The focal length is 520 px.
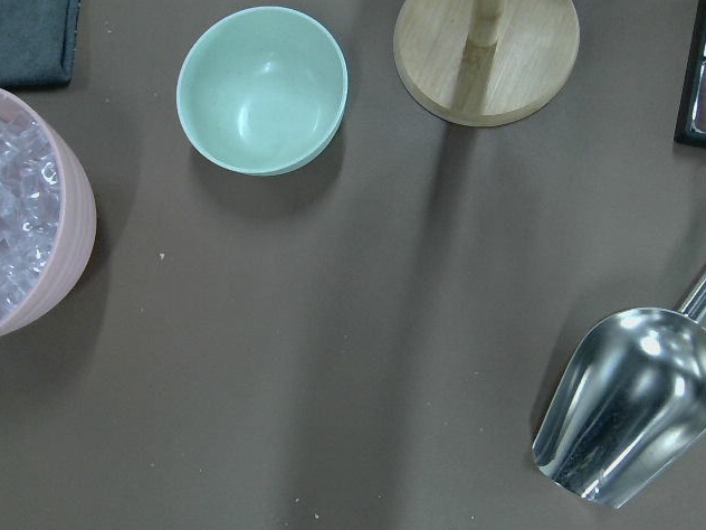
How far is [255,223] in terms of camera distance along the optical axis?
439mm

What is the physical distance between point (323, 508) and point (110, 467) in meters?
0.180

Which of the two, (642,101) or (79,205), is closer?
(79,205)

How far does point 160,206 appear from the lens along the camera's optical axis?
1.485 feet

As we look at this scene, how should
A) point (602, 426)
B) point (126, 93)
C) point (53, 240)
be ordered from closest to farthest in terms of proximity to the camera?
point (602, 426), point (53, 240), point (126, 93)

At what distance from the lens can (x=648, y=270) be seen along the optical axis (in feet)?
1.290

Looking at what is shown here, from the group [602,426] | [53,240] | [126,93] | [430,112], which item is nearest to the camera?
[602,426]

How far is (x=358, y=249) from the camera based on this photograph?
0.424 meters

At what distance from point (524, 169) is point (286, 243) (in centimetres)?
20.3

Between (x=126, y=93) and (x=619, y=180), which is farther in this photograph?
(x=126, y=93)

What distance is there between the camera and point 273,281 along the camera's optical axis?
1.410ft

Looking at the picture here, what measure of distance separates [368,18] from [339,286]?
0.237 meters

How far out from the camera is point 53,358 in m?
0.445

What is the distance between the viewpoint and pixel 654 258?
1.292ft

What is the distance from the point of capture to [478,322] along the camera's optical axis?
40.4 cm

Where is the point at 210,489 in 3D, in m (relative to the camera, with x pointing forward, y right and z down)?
(0.412, -0.113, 0.178)

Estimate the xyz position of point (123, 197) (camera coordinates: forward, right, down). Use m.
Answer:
(0.458, -0.204, -0.060)

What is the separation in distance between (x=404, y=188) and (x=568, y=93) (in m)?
0.153

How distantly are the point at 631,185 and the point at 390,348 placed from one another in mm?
228

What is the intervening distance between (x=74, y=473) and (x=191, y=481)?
0.103 m

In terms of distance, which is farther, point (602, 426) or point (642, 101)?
point (642, 101)

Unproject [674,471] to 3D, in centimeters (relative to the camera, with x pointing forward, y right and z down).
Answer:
(37.1, 23.2, 14.9)

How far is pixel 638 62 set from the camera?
0.417 m
